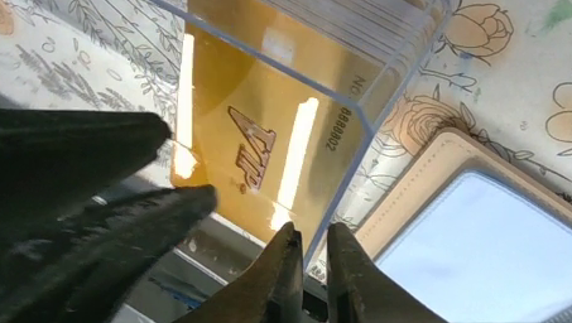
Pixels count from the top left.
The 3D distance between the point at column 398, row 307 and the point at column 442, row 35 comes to 0.095 metres.
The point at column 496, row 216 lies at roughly 0.176 metres from the camera.
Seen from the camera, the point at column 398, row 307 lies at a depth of 0.087 metres.
